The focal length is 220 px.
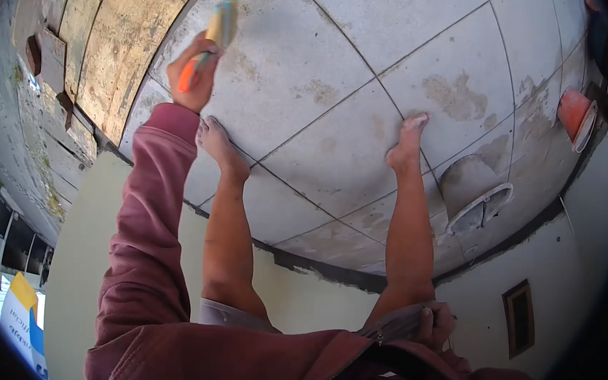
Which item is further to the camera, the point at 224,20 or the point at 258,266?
the point at 258,266

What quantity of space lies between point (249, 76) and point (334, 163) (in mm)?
338

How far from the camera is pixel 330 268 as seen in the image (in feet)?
4.37

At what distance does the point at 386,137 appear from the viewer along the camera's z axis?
551 millimetres

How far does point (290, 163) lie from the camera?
63.1cm

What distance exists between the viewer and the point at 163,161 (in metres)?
0.22

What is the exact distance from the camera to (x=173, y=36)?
13.02 inches

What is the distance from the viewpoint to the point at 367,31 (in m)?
0.35

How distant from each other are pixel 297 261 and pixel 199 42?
1.10m

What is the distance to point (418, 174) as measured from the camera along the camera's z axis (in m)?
0.51

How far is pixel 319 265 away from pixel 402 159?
0.92 metres

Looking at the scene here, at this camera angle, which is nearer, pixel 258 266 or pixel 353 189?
pixel 353 189

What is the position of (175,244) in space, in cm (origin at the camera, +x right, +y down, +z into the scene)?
(-15.2, 7.3, 22.8)

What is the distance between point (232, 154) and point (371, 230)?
0.69 metres

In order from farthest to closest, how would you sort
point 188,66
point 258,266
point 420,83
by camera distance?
point 258,266 > point 420,83 > point 188,66

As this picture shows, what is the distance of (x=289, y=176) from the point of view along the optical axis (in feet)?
2.20

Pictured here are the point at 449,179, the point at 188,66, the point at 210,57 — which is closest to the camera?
the point at 188,66

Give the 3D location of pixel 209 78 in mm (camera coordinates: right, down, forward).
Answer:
(-127, -147, 248)

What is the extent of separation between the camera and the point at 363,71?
42.0cm

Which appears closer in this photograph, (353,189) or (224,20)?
(224,20)

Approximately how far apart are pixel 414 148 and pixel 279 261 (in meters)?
0.81

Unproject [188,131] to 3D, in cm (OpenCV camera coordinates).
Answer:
(-15.0, -7.2, 25.0)

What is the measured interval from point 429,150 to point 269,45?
1.740ft
